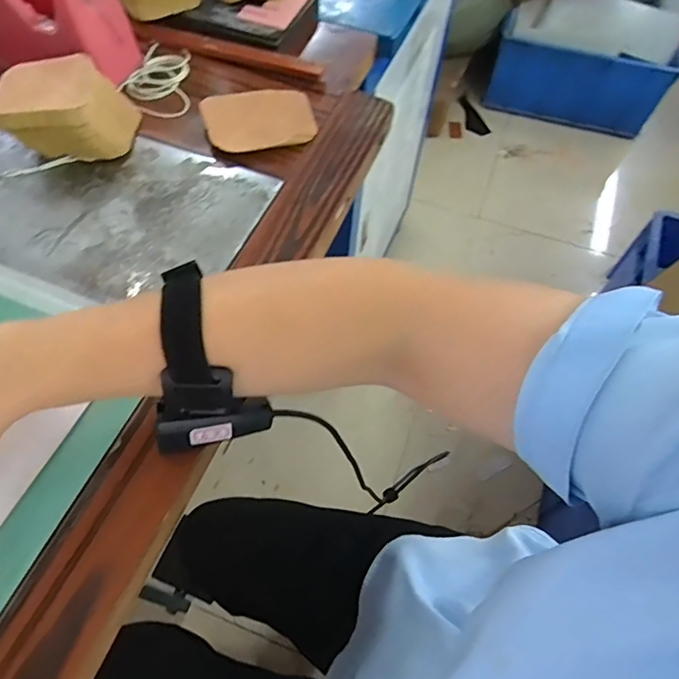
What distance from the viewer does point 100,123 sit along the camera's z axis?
428 mm

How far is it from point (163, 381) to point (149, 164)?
277 millimetres

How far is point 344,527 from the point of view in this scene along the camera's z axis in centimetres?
61.8

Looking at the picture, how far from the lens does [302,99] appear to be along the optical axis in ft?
1.657

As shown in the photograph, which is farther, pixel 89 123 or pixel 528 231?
pixel 528 231

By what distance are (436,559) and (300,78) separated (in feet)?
1.633

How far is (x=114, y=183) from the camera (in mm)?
439

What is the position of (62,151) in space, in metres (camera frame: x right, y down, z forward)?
(-0.241, -0.163, 0.438)

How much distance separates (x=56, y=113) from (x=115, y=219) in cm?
9.0

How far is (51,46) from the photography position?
46.9 cm

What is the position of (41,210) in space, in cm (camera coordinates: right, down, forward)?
(-24.7, -10.6, 41.5)

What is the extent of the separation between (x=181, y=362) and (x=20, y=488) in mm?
151

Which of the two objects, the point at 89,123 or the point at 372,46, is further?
the point at 372,46

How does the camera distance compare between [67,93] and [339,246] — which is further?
[339,246]

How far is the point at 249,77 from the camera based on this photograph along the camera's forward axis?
20.48 inches

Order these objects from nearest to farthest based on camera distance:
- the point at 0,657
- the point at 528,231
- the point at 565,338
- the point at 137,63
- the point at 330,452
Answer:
the point at 565,338, the point at 0,657, the point at 137,63, the point at 330,452, the point at 528,231

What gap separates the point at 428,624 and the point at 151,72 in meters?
0.578

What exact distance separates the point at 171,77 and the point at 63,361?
15.27 inches

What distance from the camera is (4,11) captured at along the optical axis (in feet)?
1.508

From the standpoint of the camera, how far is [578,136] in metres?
1.961

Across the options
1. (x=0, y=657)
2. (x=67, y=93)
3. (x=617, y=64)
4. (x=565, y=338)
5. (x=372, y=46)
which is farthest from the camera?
(x=617, y=64)

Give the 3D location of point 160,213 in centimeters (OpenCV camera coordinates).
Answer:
(-15.1, -10.5, 42.4)

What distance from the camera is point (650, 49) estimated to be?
2.295 m
